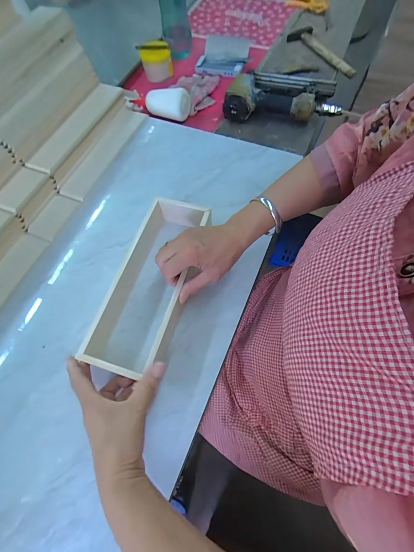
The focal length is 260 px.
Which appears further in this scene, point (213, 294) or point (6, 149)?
point (6, 149)

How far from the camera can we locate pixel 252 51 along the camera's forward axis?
748 mm

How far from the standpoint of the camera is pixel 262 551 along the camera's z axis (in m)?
0.762

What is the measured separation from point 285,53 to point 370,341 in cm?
88.5

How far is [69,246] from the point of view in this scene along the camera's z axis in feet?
1.566

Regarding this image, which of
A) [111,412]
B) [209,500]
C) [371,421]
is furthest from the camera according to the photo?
[209,500]

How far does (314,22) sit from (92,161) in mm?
776

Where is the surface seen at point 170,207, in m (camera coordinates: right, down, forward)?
(-0.065, -0.121, 0.466)

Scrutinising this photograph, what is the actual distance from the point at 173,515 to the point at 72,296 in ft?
1.112

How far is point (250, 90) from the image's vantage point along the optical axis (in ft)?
1.924

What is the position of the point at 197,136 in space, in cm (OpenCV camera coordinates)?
(-2.1, -31.3, 59.4)

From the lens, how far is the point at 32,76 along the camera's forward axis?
1.621 ft

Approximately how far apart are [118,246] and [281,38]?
80.7cm

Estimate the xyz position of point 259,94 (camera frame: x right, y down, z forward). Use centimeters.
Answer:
(11.8, -41.1, 59.9)

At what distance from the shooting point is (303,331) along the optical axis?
0.204 metres

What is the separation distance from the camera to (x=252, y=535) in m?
0.778

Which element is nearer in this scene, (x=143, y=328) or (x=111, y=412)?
(x=111, y=412)

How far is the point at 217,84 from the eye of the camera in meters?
0.688

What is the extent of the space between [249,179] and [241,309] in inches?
11.06

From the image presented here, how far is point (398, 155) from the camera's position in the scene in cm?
24.8

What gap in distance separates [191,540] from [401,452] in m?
0.207

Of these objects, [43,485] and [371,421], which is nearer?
[371,421]

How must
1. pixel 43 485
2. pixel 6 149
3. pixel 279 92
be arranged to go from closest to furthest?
1. pixel 43 485
2. pixel 6 149
3. pixel 279 92
